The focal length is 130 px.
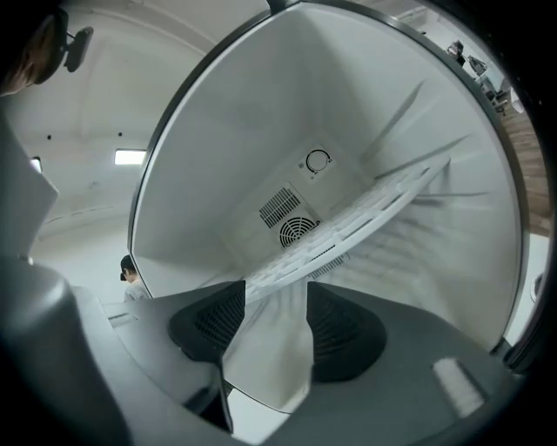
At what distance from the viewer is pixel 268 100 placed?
109 millimetres

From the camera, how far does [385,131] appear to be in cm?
9.4

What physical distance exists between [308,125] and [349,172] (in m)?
0.110

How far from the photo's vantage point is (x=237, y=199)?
0.842 ft

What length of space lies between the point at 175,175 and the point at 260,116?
0.371ft

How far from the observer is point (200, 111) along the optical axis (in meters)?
0.080

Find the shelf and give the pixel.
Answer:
(365, 218)

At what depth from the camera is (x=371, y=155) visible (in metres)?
0.149

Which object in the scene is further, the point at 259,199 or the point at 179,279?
the point at 259,199

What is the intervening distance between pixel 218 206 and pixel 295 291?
0.798 feet

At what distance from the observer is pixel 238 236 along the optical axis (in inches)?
12.35

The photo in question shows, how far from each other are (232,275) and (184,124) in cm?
29.5

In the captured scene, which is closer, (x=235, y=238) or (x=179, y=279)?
(x=179, y=279)

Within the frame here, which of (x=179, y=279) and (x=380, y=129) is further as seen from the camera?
(x=179, y=279)

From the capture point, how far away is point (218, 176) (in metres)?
0.165

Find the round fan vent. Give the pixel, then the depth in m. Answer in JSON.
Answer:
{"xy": [298, 230], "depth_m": 0.249}

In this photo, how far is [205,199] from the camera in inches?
7.35

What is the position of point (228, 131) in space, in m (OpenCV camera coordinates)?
(-0.051, -0.092, 0.118)

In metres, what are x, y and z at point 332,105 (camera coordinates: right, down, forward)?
(0.070, -0.148, 0.131)
